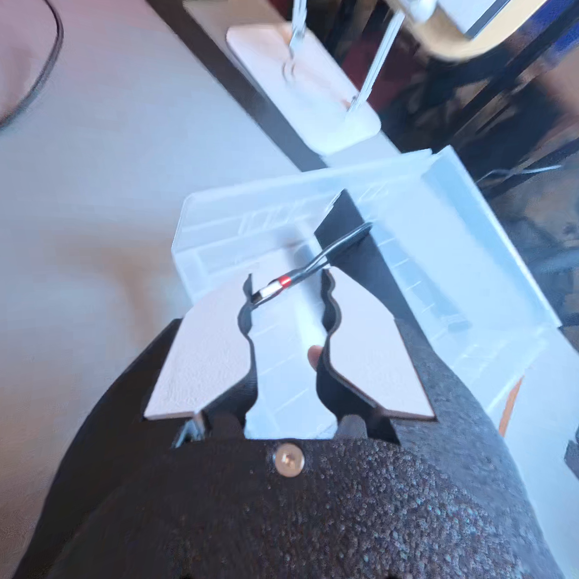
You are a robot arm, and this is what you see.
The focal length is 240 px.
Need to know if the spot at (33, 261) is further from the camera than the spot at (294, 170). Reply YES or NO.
NO
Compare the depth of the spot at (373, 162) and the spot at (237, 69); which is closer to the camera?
The spot at (373, 162)
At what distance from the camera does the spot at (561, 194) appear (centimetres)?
232.2 cm
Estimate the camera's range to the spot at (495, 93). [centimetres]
84.3 cm
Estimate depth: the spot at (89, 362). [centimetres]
18.4 cm
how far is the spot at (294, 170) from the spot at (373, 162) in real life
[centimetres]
12.9 cm
